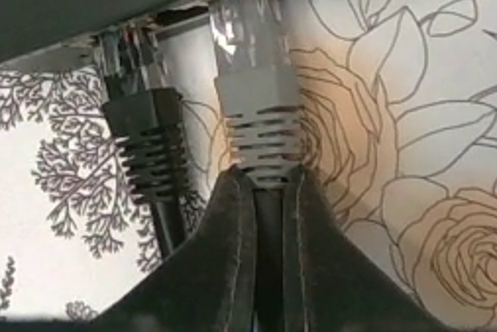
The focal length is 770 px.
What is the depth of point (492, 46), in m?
0.14
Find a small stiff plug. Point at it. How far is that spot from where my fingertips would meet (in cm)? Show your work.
Where the fingertips would meet: pixel (274, 190), depth ≈ 14.9 cm
Small stiff plug: pixel (144, 103), depth ≈ 15.5 cm
Ahead = object depth − fingertip depth = 15.5 − 14.9 = 0.6 cm
Right of the fingertips ≈ -2.6 cm
Down from the fingertips ≈ -1.7 cm
Total distance = √(ahead² + right² + down²) = √(0.6² + (-2.6)² + (-1.7)²) = 3.2 cm
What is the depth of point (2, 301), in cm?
19.0
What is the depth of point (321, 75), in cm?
15.2
